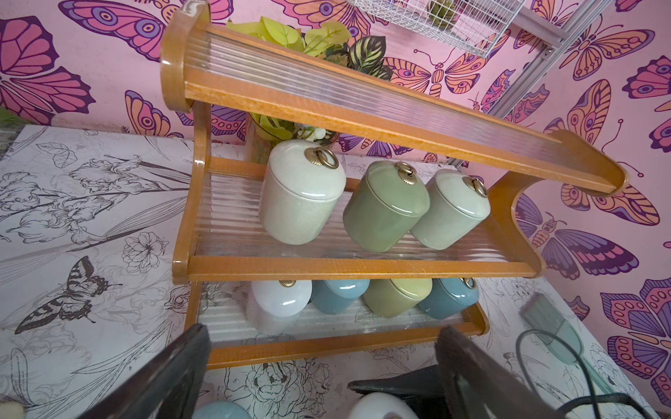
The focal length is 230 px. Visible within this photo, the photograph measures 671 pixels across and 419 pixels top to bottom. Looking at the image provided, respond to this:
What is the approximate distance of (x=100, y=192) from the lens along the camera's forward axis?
0.376 meters

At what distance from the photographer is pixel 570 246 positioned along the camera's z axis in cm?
60.9

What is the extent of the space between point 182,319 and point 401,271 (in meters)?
0.285

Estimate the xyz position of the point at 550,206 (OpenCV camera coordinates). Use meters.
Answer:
(0.626, 0.001, 0.647)

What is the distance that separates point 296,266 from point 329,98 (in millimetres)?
145

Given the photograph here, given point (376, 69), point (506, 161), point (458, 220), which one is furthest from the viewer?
point (376, 69)

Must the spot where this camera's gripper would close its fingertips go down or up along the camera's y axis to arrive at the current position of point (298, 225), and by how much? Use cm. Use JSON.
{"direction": "up", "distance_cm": 3.3}

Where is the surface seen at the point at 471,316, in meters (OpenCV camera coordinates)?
(0.275, 0.193, 0.437)

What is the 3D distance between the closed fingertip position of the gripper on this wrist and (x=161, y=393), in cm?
5.4

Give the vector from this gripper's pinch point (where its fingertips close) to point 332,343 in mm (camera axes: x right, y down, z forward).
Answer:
(11, 134, 241)

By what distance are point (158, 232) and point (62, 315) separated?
133mm

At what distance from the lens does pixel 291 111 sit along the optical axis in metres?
0.146

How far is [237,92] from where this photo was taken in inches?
5.36

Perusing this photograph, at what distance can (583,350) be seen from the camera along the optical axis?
1.606ft

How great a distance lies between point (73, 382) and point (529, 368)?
67.4 centimetres

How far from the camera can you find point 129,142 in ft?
1.491

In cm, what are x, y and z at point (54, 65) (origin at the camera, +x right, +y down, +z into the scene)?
(-45.0, -21.9, 38.9)

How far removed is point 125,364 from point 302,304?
0.680ft

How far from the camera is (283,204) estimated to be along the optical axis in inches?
8.02

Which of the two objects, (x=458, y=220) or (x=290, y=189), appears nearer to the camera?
(x=290, y=189)

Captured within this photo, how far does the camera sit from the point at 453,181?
0.914 ft

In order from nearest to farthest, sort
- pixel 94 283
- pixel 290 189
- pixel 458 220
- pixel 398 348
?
pixel 290 189 → pixel 458 220 → pixel 94 283 → pixel 398 348

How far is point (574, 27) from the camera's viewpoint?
572 mm

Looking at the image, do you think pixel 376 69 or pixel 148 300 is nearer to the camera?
pixel 148 300

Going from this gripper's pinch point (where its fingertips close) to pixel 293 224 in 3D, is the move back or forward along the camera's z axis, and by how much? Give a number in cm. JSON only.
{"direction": "forward", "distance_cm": 12.1}

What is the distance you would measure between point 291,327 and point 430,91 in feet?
2.168

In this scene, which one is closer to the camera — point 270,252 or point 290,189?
point 290,189
